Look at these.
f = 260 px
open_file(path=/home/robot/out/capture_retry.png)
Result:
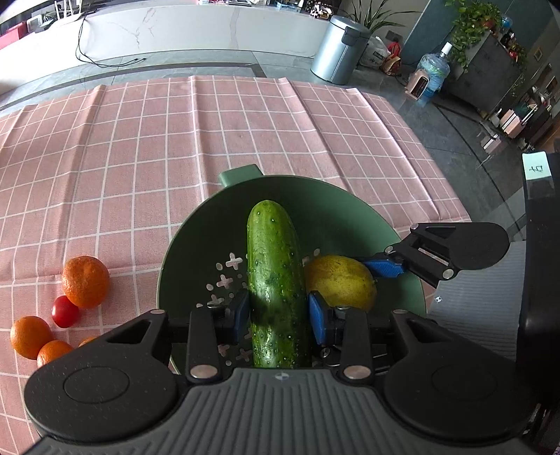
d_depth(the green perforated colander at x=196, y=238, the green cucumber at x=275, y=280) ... 1.4 inches
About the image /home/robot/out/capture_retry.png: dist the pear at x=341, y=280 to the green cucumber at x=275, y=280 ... 2.1 inches
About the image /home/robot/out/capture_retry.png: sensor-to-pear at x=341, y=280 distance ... 6.7 inches
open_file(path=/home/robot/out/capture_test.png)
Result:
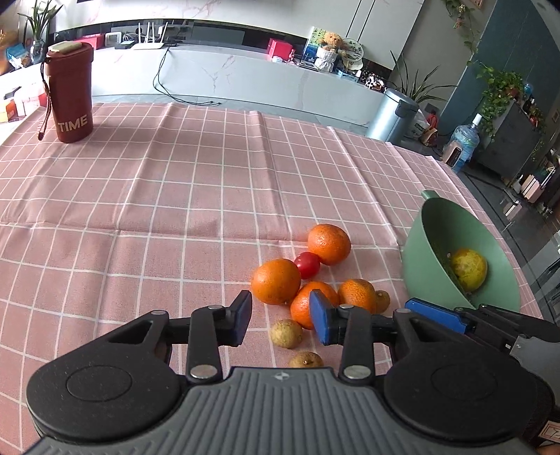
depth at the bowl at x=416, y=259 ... 9.9 inches
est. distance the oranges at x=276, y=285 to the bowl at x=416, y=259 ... 6.1 inches
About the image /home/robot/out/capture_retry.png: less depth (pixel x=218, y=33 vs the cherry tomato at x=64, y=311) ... The cherry tomato at x=64, y=311
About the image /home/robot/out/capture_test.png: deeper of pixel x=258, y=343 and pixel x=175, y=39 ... Pixel x=175, y=39
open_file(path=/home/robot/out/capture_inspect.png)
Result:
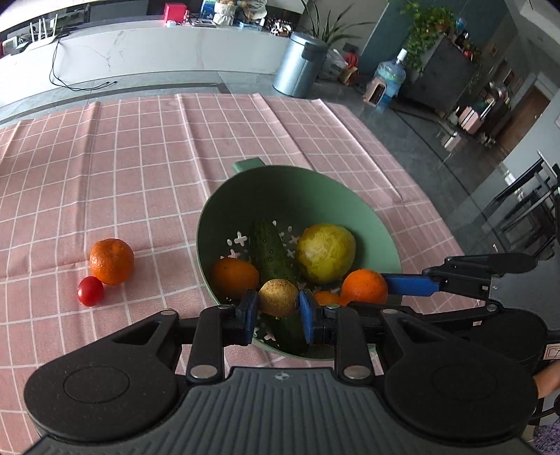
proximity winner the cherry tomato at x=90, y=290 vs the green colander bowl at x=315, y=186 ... The cherry tomato
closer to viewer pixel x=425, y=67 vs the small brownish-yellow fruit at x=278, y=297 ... The small brownish-yellow fruit at x=278, y=297
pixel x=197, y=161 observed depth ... 13.4 inches
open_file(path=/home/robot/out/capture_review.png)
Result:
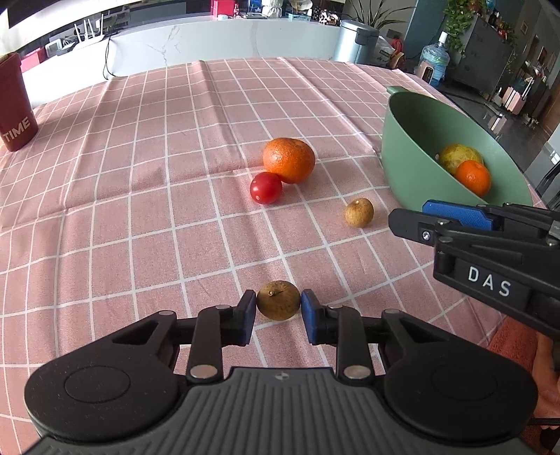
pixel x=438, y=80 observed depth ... 70.3 inches
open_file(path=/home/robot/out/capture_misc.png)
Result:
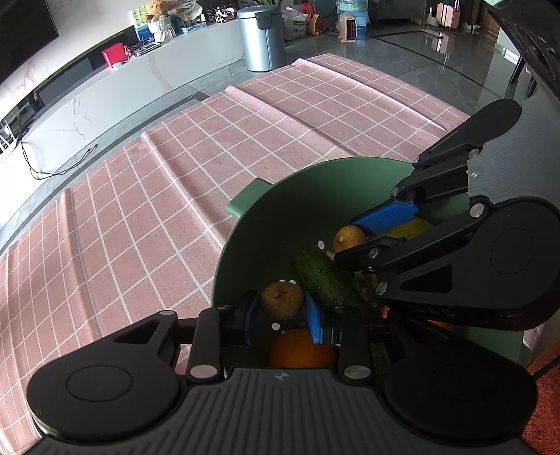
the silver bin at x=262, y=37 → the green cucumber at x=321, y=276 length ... 56.4 inches
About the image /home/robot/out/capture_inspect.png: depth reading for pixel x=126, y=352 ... 2.4 inches
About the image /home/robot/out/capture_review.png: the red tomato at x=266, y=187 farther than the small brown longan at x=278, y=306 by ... 2.6 inches
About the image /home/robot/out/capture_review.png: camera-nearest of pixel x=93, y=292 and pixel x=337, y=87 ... Pixel x=93, y=292
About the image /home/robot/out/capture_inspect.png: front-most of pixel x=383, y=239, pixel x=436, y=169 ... Pixel x=383, y=239
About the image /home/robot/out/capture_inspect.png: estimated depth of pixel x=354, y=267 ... 11.5 inches
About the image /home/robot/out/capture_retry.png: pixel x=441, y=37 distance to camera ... 62.1 inches
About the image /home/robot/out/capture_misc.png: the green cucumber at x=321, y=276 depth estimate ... 7.2 inches
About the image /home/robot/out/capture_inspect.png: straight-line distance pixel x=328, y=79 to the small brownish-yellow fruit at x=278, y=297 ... 88.3 inches
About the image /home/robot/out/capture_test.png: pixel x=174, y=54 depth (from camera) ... 46.0 inches
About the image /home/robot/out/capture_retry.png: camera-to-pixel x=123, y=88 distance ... 12.9 inches
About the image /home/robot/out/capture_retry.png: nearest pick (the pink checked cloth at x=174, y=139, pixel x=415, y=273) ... Pixel x=415, y=273
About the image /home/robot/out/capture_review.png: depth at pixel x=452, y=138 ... 11.0 inches
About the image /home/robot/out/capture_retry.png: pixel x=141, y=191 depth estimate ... 9.9 inches
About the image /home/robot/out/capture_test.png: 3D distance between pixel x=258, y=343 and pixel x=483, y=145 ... 117.1 inches
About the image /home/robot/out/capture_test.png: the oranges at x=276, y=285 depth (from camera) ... 8.3 inches
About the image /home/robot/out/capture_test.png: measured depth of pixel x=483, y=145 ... 79.0 inches
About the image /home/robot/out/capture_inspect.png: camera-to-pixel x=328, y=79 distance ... 74.8 inches
